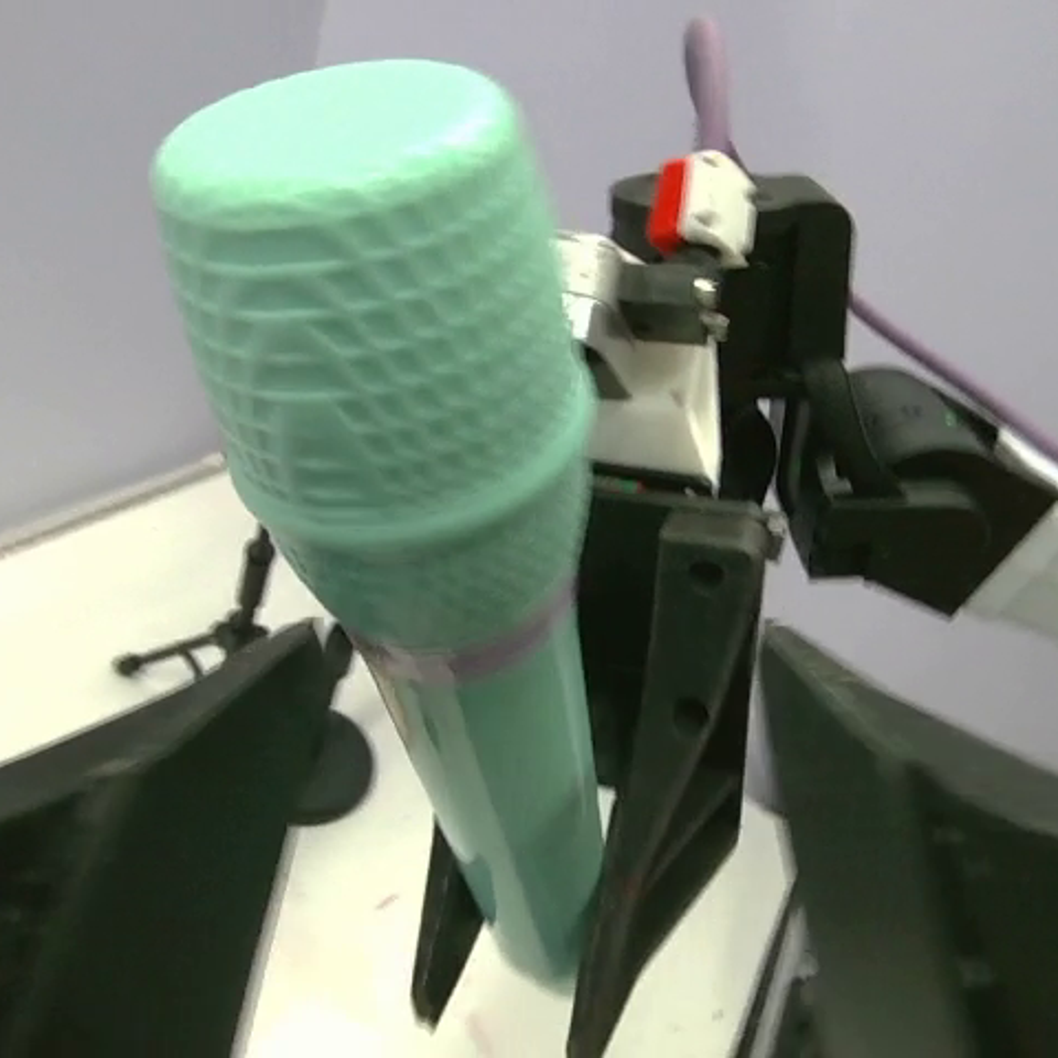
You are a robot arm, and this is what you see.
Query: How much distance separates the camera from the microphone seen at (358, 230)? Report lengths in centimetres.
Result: About 7.5 cm
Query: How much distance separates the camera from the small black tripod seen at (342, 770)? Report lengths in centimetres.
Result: About 66.3 cm
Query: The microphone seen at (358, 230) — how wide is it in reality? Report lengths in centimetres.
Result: About 3.8 cm
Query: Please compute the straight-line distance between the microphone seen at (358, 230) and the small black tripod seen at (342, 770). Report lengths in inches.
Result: About 25.3 in
